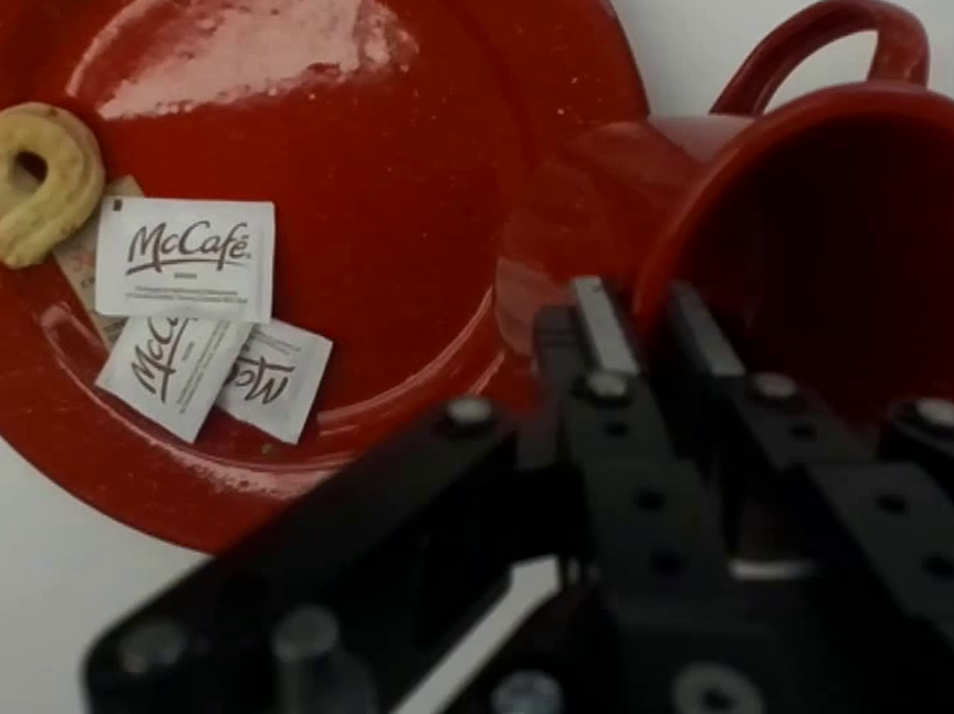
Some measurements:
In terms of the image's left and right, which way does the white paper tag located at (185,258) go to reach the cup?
right
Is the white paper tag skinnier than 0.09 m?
yep
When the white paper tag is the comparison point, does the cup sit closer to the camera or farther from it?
closer
